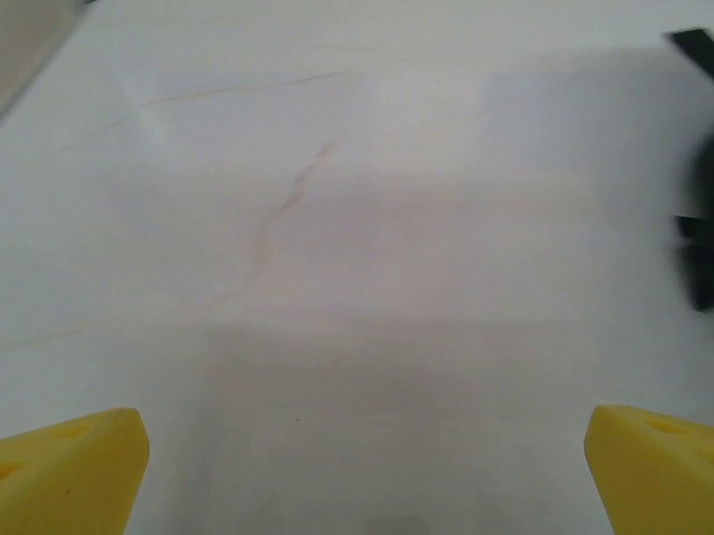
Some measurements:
> Next, the distance between the surface at (597,336) and the surface at (280,204). Answer in cm. Format: JSON
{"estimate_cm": 15.2}
> Is the surface at (616,326) less than 30cm from the camera? Format: JSON
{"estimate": true}
> From this vantage point, how far off is the surface at (471,37)? Answer in cm. Format: JSON
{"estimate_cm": 29.4}
> How far off is the surface at (471,37) from the surface at (230,351)? Answer in cm. Format: JSON
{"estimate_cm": 25.8}
> Distance from camera: which is greater, the surface at (597,336) or the surface at (280,204)? Format: JSON
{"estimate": "surface at (280,204)"}
> Of the surface at (230,351) and the surface at (99,260), which is a longer way from the camera? Format: JSON
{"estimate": "surface at (99,260)"}
> Checking: how far is the surface at (193,390) from my camera right now? Answer in cm. Format: JSON
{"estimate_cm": 16.7}
> I'd like to know the distance between the surface at (99,260) and the surface at (616,326). Answer in cm. Format: JSON
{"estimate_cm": 22.8}
